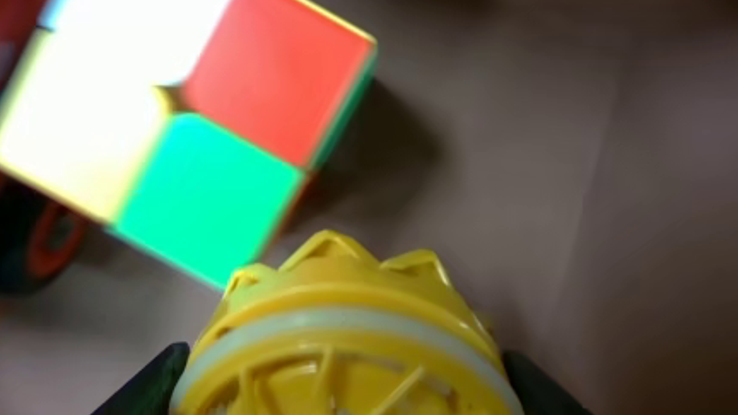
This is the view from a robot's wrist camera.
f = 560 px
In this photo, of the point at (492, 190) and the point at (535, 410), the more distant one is the point at (492, 190).
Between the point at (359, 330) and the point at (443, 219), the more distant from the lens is the point at (443, 219).
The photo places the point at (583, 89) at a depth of fifteen centimetres.
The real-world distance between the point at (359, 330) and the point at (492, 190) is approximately nine centimetres.
